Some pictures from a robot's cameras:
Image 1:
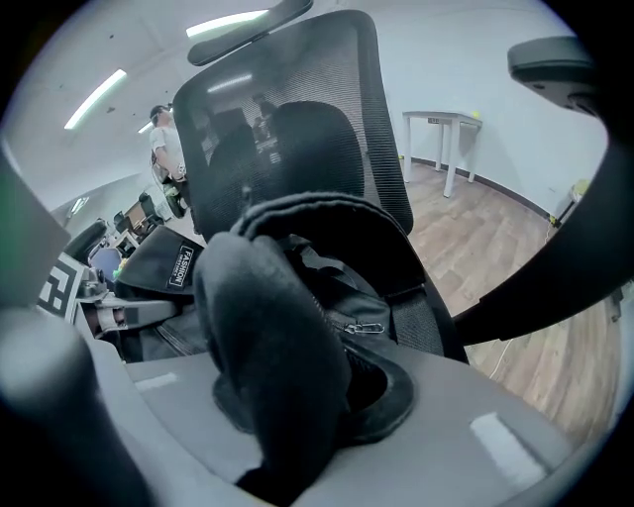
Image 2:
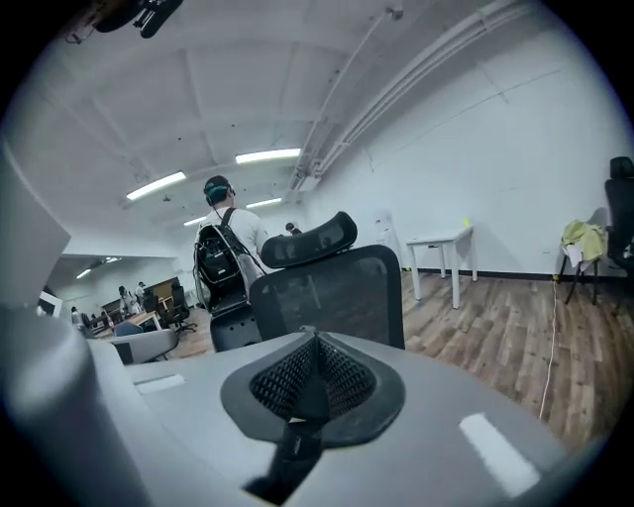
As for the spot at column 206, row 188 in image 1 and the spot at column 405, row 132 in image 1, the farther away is the spot at column 405, row 132 in image 1.
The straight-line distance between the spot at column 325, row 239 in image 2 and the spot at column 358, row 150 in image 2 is 334.1 cm.
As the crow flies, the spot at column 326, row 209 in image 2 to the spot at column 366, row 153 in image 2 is 228.5 cm.
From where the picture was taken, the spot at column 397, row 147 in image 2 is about 203.7 cm away.
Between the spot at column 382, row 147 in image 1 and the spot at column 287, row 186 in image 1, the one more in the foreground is the spot at column 382, row 147 in image 1.
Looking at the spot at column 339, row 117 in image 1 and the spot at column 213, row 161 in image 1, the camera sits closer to the spot at column 339, row 117 in image 1.
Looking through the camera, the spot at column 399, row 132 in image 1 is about 181.7 cm away.
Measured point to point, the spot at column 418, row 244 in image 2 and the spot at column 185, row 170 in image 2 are 483.4 cm apart.
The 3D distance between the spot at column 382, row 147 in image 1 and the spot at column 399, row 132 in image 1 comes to 272.3 cm.
